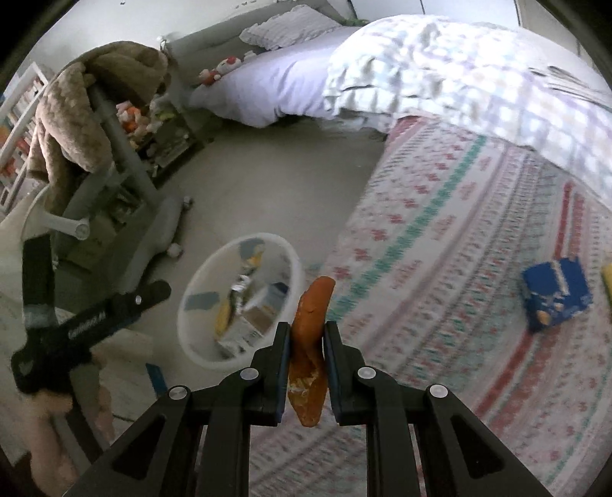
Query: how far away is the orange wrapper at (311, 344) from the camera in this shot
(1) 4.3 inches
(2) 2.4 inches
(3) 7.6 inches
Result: 1
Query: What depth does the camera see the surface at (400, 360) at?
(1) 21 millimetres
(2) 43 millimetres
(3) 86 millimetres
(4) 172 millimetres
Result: 4
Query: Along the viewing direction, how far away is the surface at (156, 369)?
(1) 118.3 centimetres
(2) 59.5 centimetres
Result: 2
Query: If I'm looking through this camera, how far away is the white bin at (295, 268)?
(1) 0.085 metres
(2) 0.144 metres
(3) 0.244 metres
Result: 3
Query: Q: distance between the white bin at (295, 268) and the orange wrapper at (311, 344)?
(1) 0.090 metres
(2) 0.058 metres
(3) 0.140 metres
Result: 3
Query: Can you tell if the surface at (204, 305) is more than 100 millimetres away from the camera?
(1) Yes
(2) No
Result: 1
